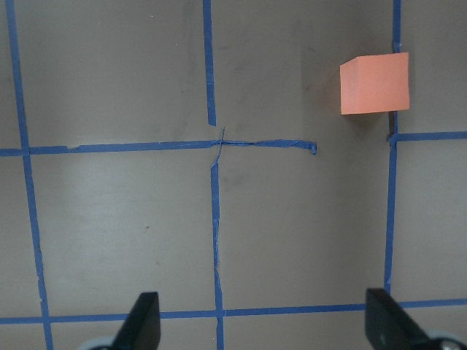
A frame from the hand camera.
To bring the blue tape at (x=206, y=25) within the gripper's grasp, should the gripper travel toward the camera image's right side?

No.

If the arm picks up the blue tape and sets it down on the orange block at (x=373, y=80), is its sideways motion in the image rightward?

Yes.

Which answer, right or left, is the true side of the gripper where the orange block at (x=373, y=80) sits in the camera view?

Right.

